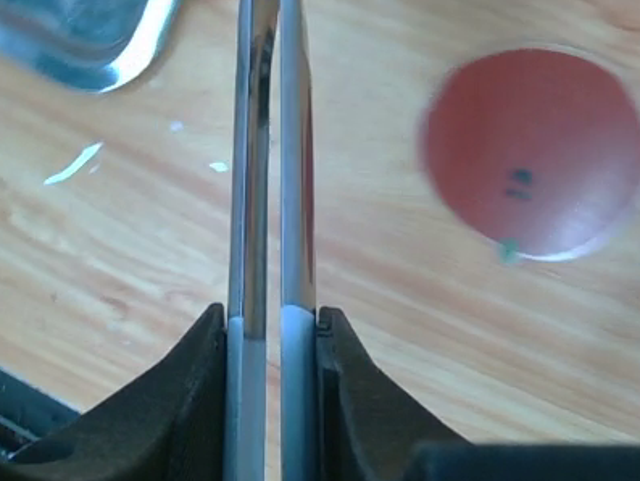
breadth of the red coaster = 8.6 cm
depth of the red coaster = 26.9 cm
